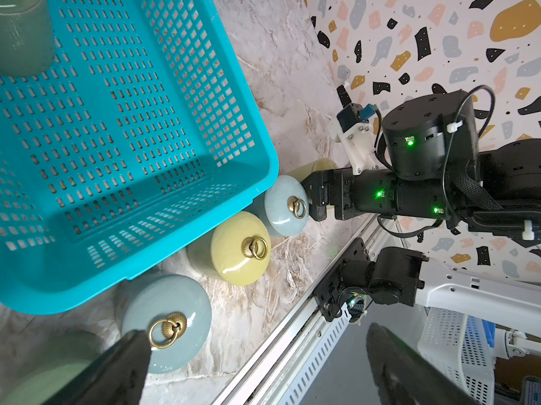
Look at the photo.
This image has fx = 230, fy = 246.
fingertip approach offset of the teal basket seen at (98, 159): 0.19 m.
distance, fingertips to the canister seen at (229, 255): 0.16 m.
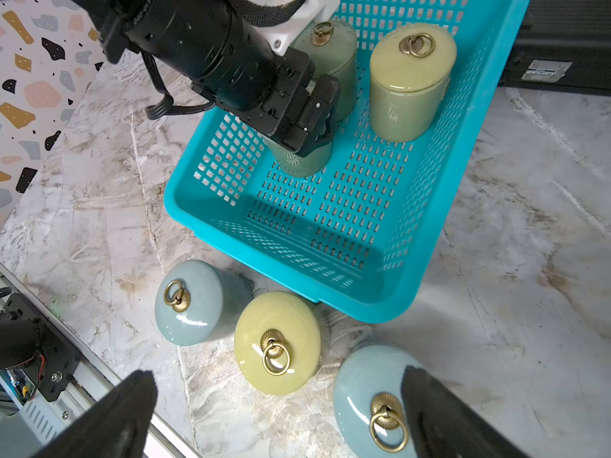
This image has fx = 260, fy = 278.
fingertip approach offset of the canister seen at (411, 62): 0.23 m.
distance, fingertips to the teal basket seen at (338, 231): 0.25 m.
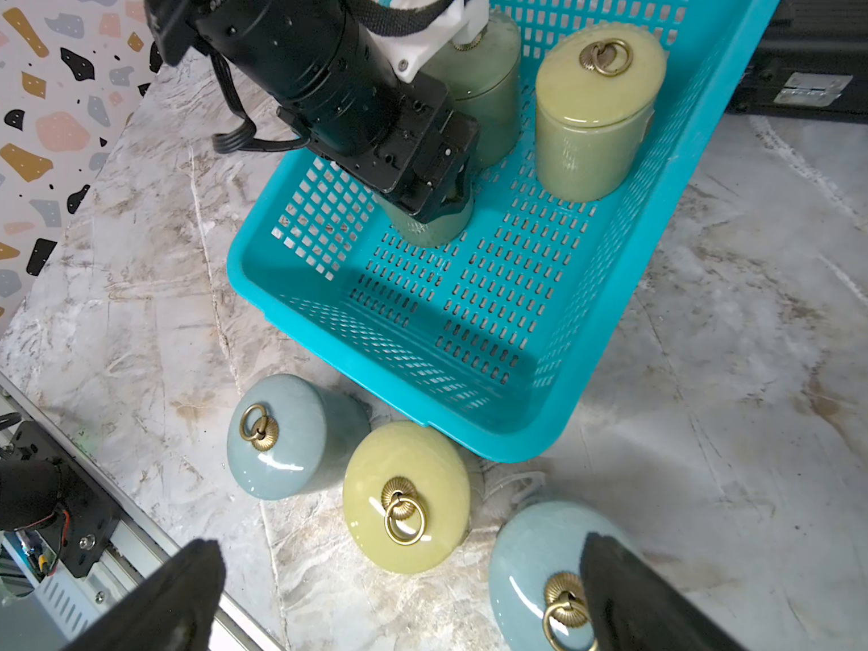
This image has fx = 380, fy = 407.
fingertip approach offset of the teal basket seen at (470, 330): 0.23 m.
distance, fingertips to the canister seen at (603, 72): 0.28 m.
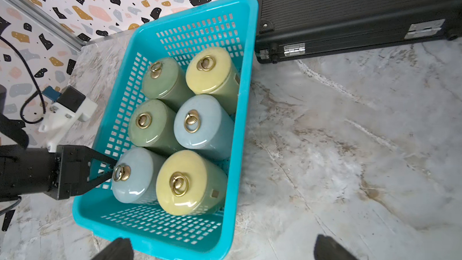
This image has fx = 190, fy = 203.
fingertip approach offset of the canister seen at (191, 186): 0.13 m.
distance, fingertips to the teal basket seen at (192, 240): 0.15 m.
